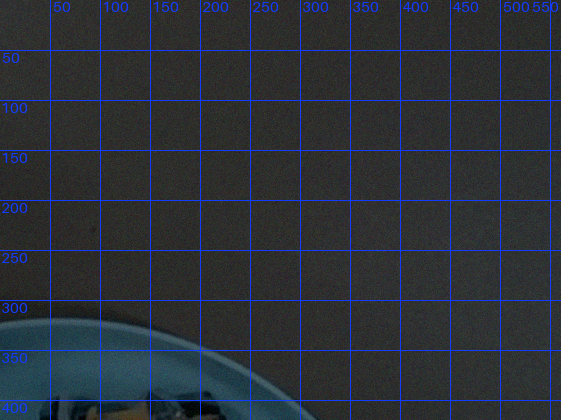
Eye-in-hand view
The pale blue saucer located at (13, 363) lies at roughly eighteen centimetres from the camera.
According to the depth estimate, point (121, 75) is nineteen centimetres from the camera.
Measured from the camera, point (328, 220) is twenty centimetres away.
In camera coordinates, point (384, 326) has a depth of twenty centimetres.
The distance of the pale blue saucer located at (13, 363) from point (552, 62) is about seventeen centimetres.
